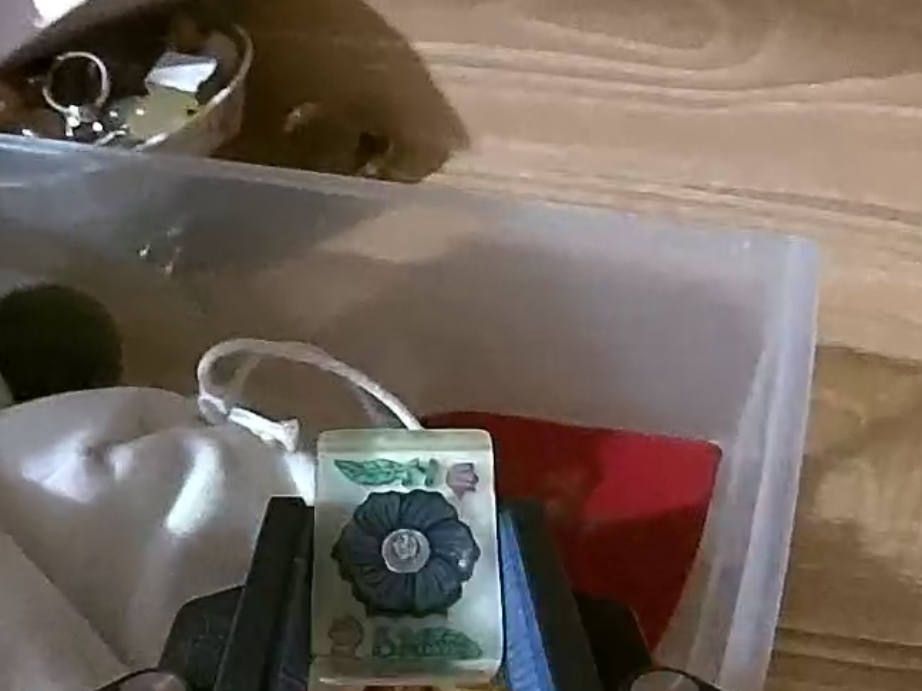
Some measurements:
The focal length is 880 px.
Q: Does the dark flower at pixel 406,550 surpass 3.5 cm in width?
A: Nope
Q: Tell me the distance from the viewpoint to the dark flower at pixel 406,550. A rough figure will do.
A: About 12 cm from the camera.
